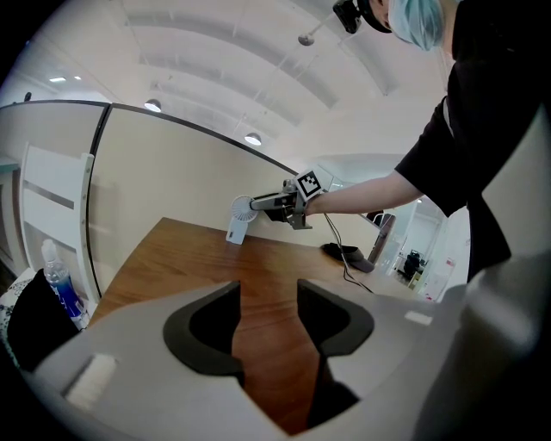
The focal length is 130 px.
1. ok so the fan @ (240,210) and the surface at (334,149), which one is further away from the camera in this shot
surface at (334,149)
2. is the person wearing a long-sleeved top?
no, their top has short sleeves and the forearm is bare.
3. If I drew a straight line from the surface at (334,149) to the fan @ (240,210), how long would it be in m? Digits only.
2.962
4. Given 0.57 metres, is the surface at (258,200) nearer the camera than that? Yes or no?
yes
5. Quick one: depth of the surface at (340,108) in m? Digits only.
2.370
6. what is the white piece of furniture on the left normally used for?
it's a chair, so it's used for sitting on.
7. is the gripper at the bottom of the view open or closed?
the gripper is open, with a gap between its two black jaws.
